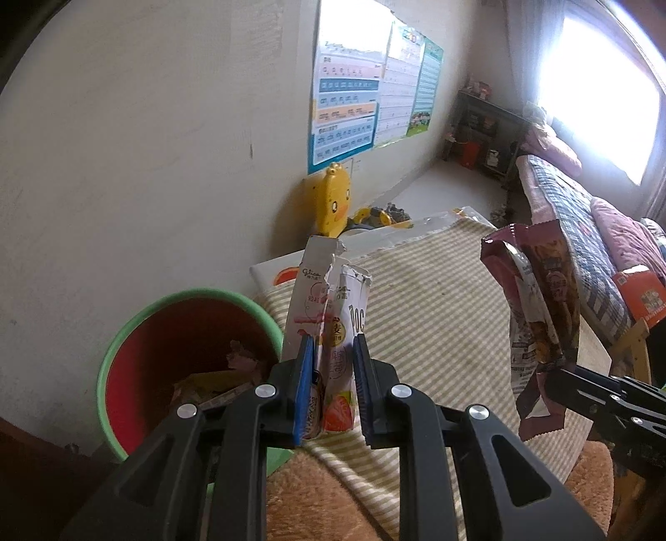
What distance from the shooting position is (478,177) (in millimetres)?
1905

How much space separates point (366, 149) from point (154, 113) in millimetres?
783

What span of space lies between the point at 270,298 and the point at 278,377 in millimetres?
244

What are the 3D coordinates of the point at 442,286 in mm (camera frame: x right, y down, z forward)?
(166, 9, 369)

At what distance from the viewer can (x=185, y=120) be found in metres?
0.31

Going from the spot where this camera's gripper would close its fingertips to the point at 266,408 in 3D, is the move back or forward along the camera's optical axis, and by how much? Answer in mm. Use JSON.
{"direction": "back", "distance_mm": 59}

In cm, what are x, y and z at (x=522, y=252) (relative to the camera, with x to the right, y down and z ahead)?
(11.6, -1.7, 12.6)

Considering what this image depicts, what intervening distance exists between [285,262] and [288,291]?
56 millimetres

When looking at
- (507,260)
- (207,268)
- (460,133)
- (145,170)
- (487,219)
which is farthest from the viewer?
(460,133)

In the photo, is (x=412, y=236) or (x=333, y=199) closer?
(x=412, y=236)

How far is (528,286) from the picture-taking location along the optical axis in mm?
105

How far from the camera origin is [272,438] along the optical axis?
0.06m

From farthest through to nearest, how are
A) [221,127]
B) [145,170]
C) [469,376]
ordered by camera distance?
[221,127] > [145,170] > [469,376]

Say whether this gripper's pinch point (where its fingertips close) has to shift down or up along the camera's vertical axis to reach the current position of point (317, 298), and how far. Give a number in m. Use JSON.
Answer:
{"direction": "up", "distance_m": 0.026}

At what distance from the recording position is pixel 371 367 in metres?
0.09

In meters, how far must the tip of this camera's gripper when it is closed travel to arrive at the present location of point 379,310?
0.21

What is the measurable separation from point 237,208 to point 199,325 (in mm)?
317

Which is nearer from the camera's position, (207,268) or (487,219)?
(207,268)

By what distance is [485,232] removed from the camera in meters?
0.48

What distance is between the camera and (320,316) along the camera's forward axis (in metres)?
0.12

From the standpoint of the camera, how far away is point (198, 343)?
1.077 ft

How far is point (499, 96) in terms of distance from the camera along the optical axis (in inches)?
61.77

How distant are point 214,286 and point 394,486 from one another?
22.52 inches

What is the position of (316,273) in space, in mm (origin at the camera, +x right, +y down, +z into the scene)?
(-9, -4, 131)

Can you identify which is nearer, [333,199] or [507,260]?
[507,260]

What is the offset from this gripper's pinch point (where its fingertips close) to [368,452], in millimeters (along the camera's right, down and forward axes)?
(34, 134, 79)

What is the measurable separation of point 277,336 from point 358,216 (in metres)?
0.73
